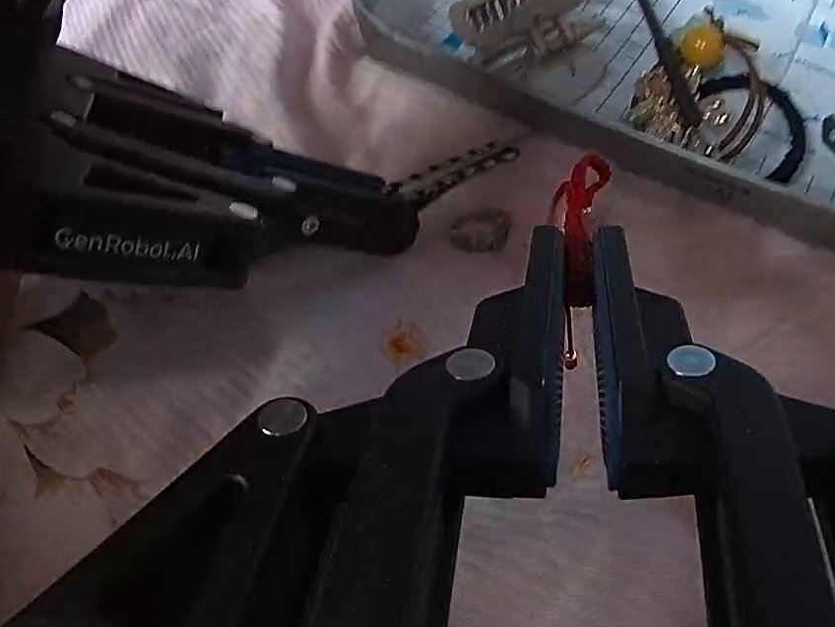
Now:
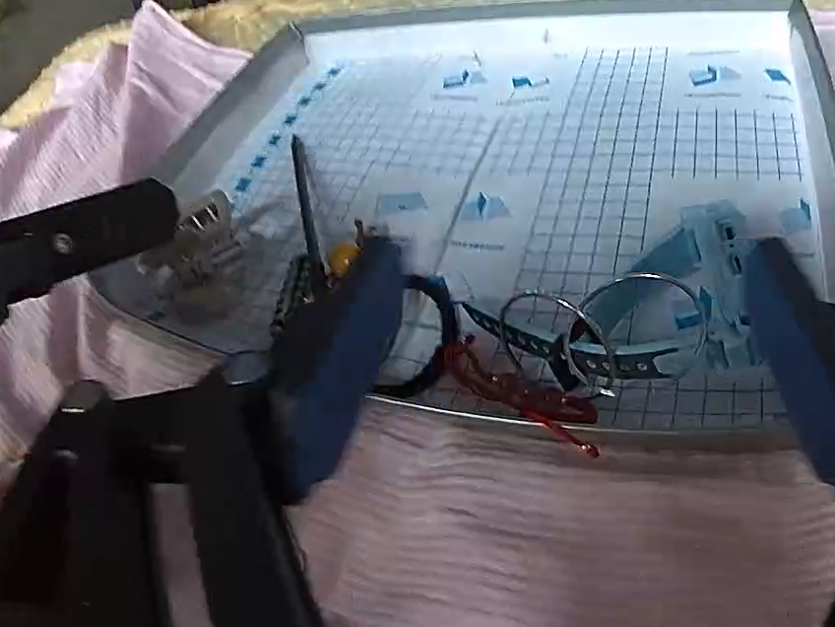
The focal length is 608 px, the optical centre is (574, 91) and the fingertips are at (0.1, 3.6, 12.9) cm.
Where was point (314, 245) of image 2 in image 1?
[655, 22]
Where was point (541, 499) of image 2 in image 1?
out of view
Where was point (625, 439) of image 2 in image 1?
out of view
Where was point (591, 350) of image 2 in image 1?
out of view
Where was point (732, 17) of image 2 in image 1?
out of view
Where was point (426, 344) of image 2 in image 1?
[770, 150]
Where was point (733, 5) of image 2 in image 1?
out of view
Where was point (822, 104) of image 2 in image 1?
out of view
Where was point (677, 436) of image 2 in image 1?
out of view
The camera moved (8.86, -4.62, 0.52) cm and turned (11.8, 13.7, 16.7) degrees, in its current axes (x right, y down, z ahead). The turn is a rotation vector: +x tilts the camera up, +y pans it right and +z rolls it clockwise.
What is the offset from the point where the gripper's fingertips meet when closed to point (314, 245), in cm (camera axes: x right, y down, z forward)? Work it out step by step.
Match in image 1: (655, 22)
Lens distortion: too large to triangulate
Depth ~ 24.8 cm
Right of the camera ~ -11.7 cm
Down from the camera ~ 6.9 cm
Offset = (right, down, depth) - fingertips = (-11.7, 6.9, 24.8) - (0.1, 3.6, 12.9) = (-11.8, 3.3, 11.9) cm
Between the fingers? no
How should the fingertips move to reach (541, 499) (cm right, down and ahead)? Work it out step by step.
Match in image 1: out of view, so can't triangulate
Depth ~ 15.7 cm
Right of the camera ~ -1.0 cm
Down from the camera ~ 12.6 cm
Offset = (right, down, depth) - fingertips = (-1.0, 12.6, 15.7) - (0.1, 3.6, 12.9) = (-1.1, 9.0, 2.8) cm
Between the fingers? no
